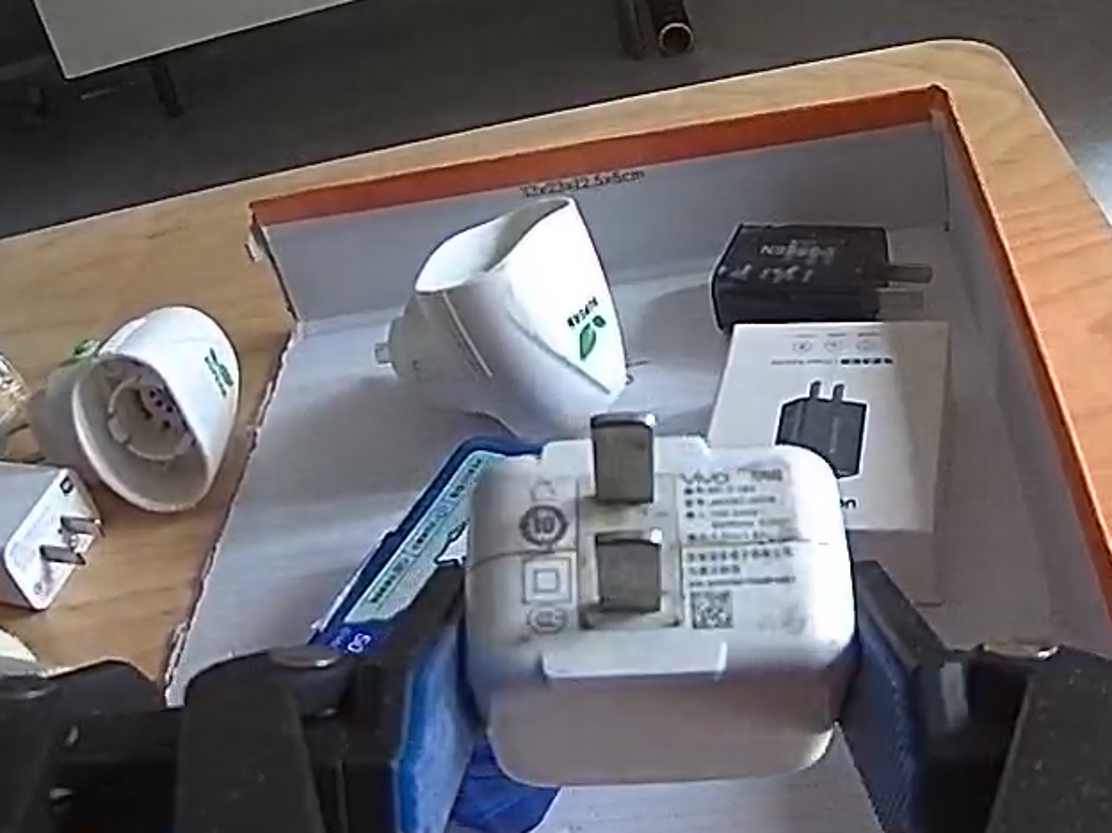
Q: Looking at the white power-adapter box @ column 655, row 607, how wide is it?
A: 1.3 inches
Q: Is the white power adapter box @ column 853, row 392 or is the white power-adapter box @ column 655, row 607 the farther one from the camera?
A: the white power adapter box
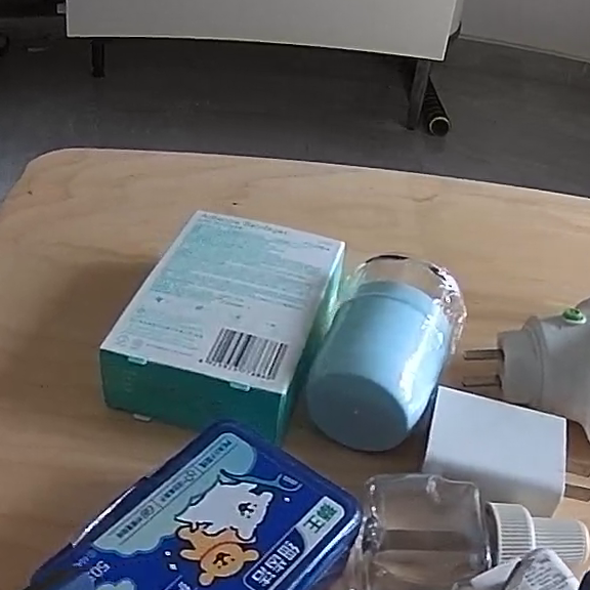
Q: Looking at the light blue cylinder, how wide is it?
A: 1.7 inches
